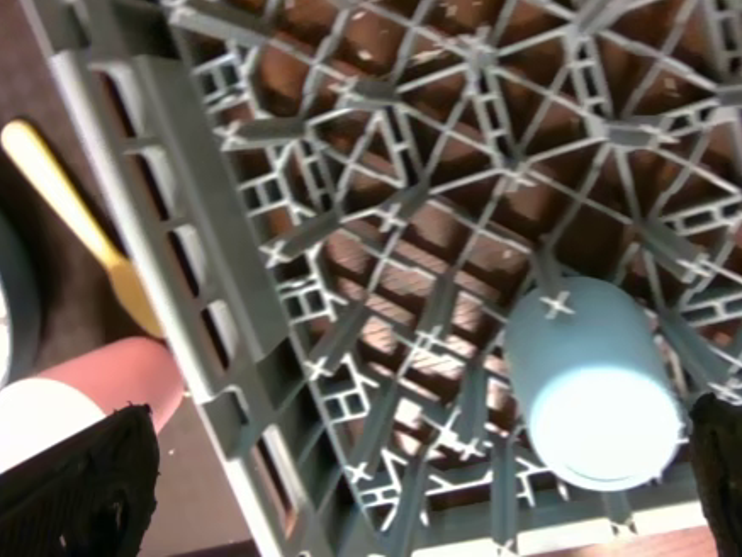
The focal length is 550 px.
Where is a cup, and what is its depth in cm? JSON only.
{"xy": [596, 401], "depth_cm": 20.9}
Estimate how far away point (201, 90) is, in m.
0.302
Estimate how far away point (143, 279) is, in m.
0.237
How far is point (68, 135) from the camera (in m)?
0.333
